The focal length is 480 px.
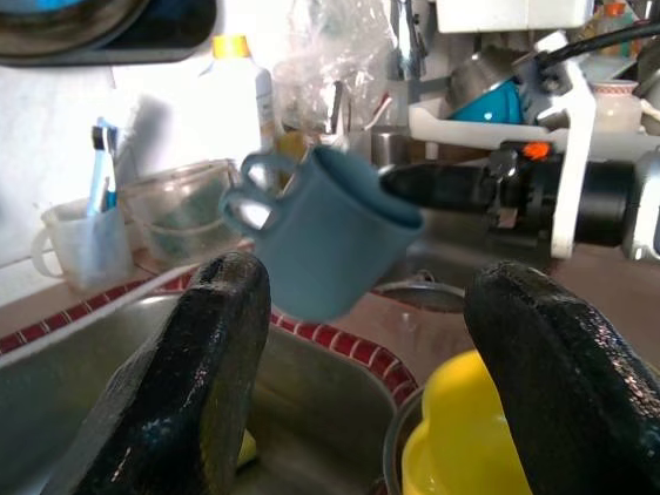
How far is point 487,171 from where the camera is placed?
0.792 feet

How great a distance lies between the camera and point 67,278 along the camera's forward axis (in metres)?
0.469

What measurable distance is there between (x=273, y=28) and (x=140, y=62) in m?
0.209

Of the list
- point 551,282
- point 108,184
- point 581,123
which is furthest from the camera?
point 108,184

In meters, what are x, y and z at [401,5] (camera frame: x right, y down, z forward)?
(0.083, -0.285, 0.548)

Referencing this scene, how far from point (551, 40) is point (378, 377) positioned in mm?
247

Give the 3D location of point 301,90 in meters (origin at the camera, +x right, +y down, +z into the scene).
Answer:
(-0.039, -0.211, 0.633)

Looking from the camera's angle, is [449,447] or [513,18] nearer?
[449,447]

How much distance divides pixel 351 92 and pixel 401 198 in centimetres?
43.3

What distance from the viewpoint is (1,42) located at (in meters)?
0.380

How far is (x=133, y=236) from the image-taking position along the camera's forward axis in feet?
1.559

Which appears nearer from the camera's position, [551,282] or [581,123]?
[551,282]

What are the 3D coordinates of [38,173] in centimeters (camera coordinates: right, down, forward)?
(-28.4, -7.3, 46.0)

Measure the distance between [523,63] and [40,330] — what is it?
43.7 centimetres

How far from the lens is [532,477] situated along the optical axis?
7.8 centimetres

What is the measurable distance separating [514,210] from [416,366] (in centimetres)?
15.0

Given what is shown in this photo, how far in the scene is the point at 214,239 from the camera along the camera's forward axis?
1.661 ft

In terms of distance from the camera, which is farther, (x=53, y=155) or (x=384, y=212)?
(x=53, y=155)

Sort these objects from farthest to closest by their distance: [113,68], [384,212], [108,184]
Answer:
[113,68]
[108,184]
[384,212]

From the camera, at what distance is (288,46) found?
2.153ft

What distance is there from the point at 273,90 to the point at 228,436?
60.7cm

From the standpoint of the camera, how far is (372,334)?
38.7 centimetres

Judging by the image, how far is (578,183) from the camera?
238mm
